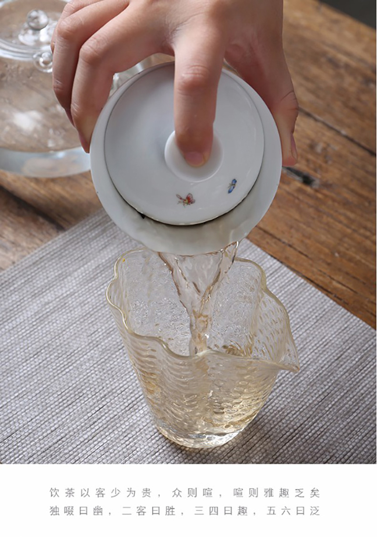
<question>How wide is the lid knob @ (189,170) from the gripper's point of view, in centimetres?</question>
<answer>2.4</answer>
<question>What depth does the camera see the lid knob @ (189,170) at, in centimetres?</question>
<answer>44.6</answer>
